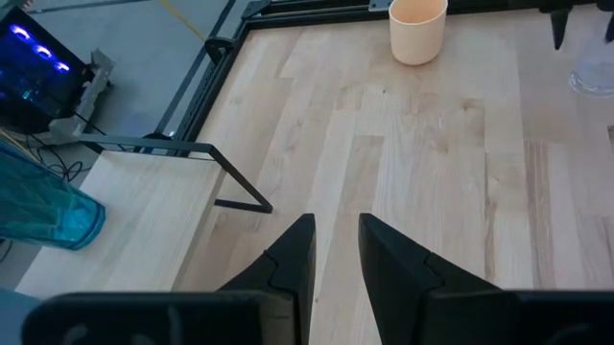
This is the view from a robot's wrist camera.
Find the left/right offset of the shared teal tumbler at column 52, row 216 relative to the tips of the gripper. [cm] 26 cm left
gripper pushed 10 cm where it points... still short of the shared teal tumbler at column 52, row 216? yep
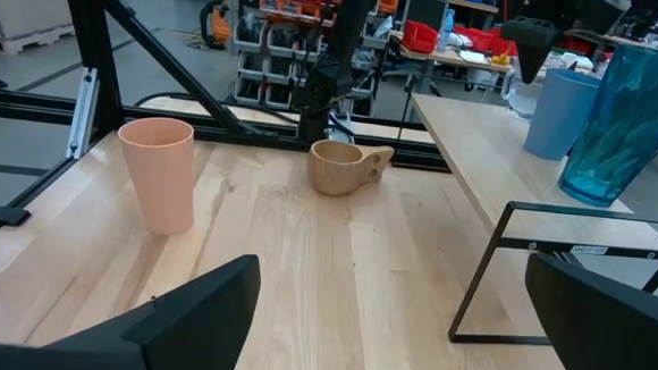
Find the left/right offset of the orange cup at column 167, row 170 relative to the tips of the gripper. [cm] 22 cm left
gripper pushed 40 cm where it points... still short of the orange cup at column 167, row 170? nope
